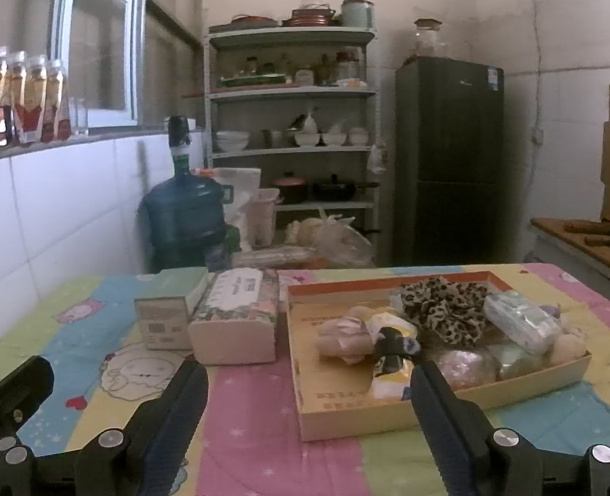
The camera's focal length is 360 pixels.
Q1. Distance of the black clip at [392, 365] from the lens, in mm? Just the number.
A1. 277

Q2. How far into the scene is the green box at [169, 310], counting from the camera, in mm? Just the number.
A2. 359

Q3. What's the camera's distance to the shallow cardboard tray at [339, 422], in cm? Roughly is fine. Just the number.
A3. 24

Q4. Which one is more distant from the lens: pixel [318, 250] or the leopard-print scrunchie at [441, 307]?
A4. pixel [318, 250]

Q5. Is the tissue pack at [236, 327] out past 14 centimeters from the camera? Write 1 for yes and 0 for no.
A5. 1

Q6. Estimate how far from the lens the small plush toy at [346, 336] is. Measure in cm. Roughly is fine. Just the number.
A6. 34

